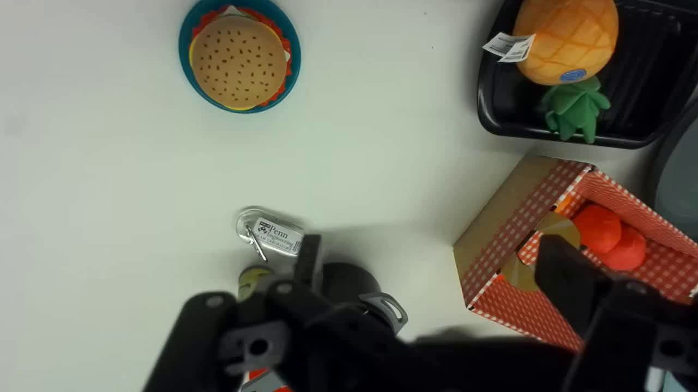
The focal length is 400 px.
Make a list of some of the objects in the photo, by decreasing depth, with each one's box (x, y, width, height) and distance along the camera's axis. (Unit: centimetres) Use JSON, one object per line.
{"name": "red toy", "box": [597, 225, 49, 46], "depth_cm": 46.9}
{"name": "red toy", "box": [573, 204, 48, 49], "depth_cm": 46.3}
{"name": "black tray", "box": [478, 0, 220, 149], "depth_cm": 43.1}
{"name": "red checkered box", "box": [454, 157, 244, 193], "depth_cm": 41.7}
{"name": "silver keychain", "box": [236, 207, 68, 55], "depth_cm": 41.3}
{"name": "pineapple toy", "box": [514, 0, 104, 143], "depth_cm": 30.4}
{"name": "toy hamburger", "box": [185, 5, 111, 108], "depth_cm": 28.5}

